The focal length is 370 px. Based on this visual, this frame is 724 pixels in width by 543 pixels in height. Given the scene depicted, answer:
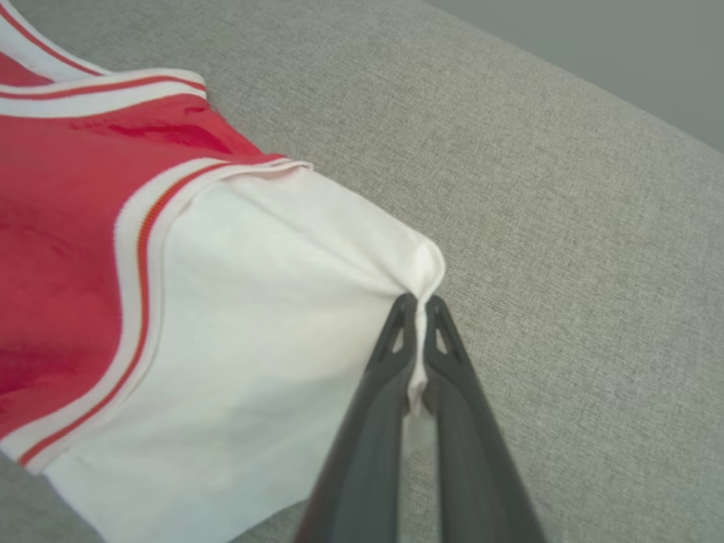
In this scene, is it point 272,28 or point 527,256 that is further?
point 272,28

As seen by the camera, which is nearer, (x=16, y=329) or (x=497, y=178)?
(x=16, y=329)

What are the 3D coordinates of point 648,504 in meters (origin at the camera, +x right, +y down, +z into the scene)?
(0.123, 0.101, 0.144)

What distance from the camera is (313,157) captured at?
0.607 ft

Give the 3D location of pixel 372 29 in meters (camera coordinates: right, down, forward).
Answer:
(0.006, -0.148, 0.224)

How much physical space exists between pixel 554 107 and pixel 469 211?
0.102 metres

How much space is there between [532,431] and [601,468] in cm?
3.4

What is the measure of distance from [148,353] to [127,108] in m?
0.109

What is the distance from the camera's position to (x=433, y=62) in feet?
0.715

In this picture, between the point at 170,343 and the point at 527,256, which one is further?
the point at 527,256

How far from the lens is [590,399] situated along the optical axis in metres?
0.156

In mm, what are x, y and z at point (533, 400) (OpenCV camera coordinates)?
(75, 56, 154)

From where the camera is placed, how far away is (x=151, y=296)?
138 mm

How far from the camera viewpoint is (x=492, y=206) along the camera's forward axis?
0.184 m

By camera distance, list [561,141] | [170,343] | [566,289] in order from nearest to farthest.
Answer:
1. [170,343]
2. [566,289]
3. [561,141]

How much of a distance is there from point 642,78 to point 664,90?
3.0cm

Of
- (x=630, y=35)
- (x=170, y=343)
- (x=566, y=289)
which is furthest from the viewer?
(x=630, y=35)

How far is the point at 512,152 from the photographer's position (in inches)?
7.79

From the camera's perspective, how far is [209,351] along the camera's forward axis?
0.445ft

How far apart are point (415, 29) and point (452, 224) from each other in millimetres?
140

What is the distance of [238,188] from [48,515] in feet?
0.444

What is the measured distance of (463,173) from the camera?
189mm

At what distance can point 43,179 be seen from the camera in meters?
0.148
